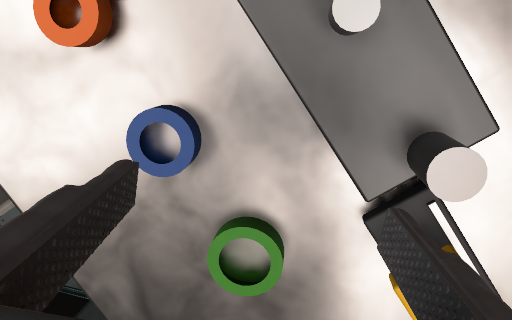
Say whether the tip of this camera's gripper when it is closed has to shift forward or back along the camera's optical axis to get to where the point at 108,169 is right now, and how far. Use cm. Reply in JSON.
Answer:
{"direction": "back", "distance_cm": 2.4}

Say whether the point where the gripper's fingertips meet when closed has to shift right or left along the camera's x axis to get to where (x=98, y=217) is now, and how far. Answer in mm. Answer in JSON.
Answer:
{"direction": "left", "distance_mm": 64}

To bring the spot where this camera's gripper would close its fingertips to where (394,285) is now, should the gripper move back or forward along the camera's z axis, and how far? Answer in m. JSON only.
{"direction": "forward", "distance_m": 0.071}

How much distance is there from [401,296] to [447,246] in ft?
0.158

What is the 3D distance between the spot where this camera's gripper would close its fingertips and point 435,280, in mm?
90

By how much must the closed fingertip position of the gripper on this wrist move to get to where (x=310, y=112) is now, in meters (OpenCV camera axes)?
(0.039, -0.060, 0.094)

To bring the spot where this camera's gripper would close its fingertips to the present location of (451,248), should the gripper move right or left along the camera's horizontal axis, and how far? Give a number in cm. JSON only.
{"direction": "right", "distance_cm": 13.4}

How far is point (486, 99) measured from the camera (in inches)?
11.70

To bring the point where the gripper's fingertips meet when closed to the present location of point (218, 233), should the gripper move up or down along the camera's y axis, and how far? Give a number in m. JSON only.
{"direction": "down", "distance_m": 0.038}

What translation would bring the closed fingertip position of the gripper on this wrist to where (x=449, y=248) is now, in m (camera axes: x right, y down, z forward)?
(0.133, 0.038, 0.071)

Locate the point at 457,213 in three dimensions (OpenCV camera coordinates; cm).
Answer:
(16.3, 4.3, 32.1)

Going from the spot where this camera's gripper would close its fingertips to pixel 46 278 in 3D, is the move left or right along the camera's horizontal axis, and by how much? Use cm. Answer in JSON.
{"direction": "left", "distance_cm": 6.5}

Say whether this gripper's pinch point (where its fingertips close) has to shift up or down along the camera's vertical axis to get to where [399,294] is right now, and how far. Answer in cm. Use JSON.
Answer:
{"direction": "down", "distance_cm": 6.9}

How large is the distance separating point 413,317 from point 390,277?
0.030 metres

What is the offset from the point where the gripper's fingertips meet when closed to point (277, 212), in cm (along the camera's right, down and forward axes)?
(1.6, 2.1, 13.4)

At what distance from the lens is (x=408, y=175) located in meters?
0.304

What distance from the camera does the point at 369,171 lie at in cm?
30.6

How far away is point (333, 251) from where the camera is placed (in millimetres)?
343

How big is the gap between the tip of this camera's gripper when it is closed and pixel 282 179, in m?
0.127
